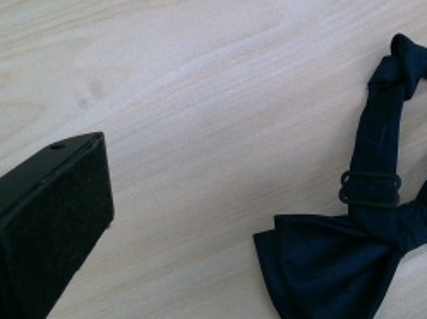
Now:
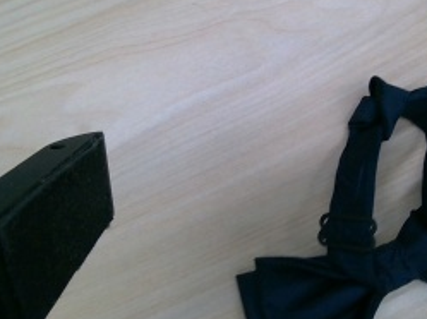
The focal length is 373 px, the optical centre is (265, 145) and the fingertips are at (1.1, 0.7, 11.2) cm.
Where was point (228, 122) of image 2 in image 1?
[246, 81]
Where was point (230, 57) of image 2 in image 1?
[247, 14]
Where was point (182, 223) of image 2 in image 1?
[198, 182]
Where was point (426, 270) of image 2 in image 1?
out of view
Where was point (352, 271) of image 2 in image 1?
[374, 228]
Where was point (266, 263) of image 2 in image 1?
[286, 220]
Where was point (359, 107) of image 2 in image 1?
[379, 67]
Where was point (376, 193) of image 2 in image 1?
[399, 150]
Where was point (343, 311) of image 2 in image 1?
[364, 268]
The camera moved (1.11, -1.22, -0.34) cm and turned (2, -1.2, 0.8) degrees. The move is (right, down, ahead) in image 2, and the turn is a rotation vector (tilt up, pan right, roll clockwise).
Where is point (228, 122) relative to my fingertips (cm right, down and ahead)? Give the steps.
In image 1: (246, 81)
Lens distortion: small
Without the rotation = (246, 81) rotated by (-2, 1.2, -0.8) degrees = (253, 95)
Parallax in y = 95 - 122 = -27 px
Pixels from centre = 95 - 145 = -50 px
Depth = (focal length * move down - pixels from centre * move ahead) / parallax = (373 * (-1.22) - (-50) * (-0.34)) / (-27) = (-455.06 - 17) / (-27) = -472.06 / (-27) = 17.5 cm
Right of the camera = (x - centre x) * depth / focal length = (228 - 265) * 17.5 / 373 = -1.7 cm
Down from the camera = (y - centre y) * depth / focal length = (122 - 145) * 17.5 / 373 = -1.1 cm
From the fingertips = (right, down, depth) - fingertips = (-1.7, -1.1, 17.5) - (1.1, 0.7, 11.2) = (-2.8, -1.8, 6.3) cm
Between the fingers? no
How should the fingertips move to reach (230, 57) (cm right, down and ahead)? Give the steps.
In image 1: (247, 14)
Lens distortion: small
Without the rotation = (247, 14) rotated by (-2, 1.2, -0.8) degrees = (253, 29)
Parallax in y = 29 - 57 = -28 px
Pixels from centre = 29 - 145 = -116 px
Depth = (focal length * move down - pixels from centre * move ahead) / parallax = (373 * (-1.22) - (-116) * (-0.34)) / (-28) = (-455.06 - 39.44) / (-28) = -494.5 / (-28) = 17.7 cm
Right of the camera = (x - centre x) * depth / focal length = (230 - 265) * 17.7 / 373 = -1.7 cm
Down from the camera = (y - centre y) * depth / focal length = (57 - 145) * 17.7 / 373 = -4.2 cm
From the fingertips = (right, down, depth) - fingertips = (-1.7, -4.2, 17.7) - (1.1, 0.7, 11.2) = (-2.8, -4.9, 6.5) cm
Between the fingers? no
